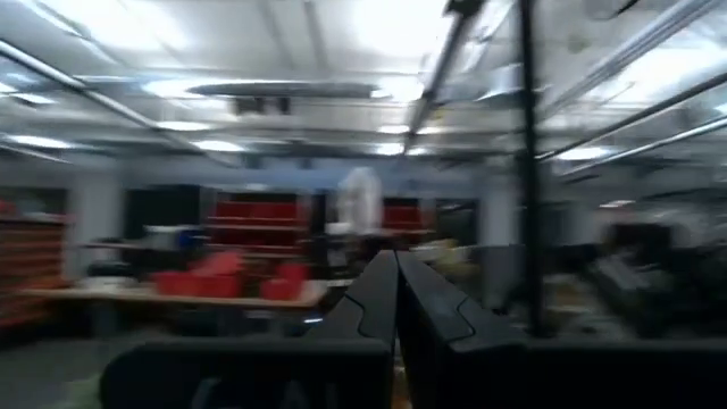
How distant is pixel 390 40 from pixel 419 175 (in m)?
1.941

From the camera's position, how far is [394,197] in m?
4.490

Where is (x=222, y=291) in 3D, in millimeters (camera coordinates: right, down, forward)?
(-838, 484, 2128)

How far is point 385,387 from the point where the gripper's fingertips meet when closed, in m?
0.075

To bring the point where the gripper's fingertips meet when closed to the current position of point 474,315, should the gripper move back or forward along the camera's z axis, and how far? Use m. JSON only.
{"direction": "back", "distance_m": 0.042}

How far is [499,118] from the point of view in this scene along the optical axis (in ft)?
12.638

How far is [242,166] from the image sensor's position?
451.3 cm

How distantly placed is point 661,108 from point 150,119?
5051 mm

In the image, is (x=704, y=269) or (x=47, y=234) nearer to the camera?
(x=704, y=269)

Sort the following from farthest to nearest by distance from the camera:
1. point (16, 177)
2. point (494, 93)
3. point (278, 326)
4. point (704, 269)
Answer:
point (16, 177)
point (494, 93)
point (278, 326)
point (704, 269)

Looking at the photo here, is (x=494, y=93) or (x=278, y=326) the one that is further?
(x=494, y=93)

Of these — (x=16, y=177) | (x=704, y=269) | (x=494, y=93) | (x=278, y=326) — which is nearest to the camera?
(x=704, y=269)

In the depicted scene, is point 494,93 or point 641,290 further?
point 494,93

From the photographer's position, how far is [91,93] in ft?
12.143

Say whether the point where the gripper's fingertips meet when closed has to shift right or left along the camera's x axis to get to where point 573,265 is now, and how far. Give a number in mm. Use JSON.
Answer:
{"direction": "right", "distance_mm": 440}

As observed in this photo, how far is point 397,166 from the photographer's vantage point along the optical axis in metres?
4.547

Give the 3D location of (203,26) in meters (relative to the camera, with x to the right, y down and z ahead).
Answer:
(-1.284, -1.432, 2.881)

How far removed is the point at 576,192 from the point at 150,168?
197.37 inches

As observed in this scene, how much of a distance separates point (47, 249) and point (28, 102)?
1.567 metres

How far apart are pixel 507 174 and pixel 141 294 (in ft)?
12.883

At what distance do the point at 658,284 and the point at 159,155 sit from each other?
505.4cm

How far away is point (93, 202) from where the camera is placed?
4412 millimetres

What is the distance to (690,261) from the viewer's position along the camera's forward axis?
64.1cm

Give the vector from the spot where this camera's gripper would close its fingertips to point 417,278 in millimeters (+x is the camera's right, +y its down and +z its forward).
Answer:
(2, -3, -24)

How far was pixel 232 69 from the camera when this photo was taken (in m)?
3.360

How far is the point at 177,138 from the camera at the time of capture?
4.323 metres

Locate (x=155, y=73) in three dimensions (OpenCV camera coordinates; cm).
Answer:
(-200.8, -127.9, 346.3)
